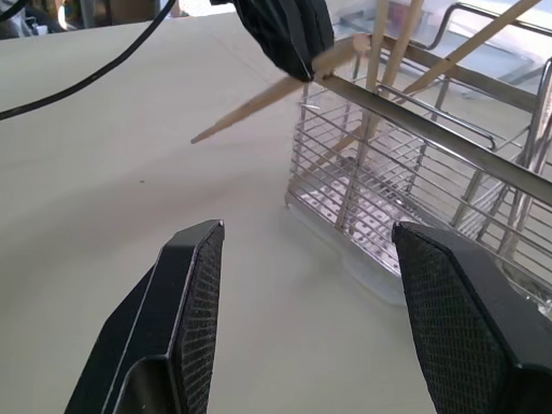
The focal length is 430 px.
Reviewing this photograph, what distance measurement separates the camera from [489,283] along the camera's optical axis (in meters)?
0.072

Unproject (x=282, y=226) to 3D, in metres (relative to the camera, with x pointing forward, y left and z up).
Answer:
(0.358, -0.005, -0.016)

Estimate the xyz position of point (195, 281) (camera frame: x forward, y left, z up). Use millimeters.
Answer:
(73, 14, -13)

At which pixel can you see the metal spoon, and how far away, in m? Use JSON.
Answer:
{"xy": [549, 93], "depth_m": 0.236}

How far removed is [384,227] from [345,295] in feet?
0.236

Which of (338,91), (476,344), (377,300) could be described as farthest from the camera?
(377,300)

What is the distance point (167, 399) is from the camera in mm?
62

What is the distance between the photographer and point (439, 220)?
0.967 feet

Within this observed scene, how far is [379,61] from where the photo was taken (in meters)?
0.266

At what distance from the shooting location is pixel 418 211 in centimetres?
31.7

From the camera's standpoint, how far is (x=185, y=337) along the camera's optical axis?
6.4cm

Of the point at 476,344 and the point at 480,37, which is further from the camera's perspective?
the point at 480,37

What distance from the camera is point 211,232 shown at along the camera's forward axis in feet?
0.297

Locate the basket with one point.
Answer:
(422, 194)

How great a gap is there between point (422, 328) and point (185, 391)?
0.050 m

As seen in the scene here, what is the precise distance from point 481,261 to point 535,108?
206 millimetres

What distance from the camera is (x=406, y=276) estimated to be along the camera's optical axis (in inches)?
3.90

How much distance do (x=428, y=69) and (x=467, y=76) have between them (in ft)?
0.072

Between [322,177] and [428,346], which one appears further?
[322,177]
